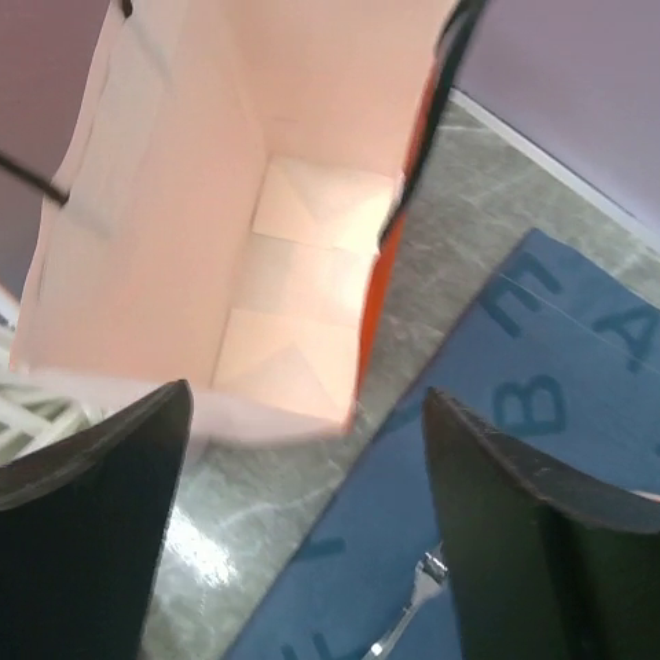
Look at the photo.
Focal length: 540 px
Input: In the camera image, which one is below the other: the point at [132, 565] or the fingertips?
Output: In the camera image, the point at [132, 565] is below the fingertips.
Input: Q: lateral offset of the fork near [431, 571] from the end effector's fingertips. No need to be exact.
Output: 0.08m to the right, more or less.
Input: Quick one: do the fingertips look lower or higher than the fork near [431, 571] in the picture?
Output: In the picture, the fingertips appear higher than the fork near [431, 571].
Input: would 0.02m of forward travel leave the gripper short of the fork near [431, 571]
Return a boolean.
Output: True
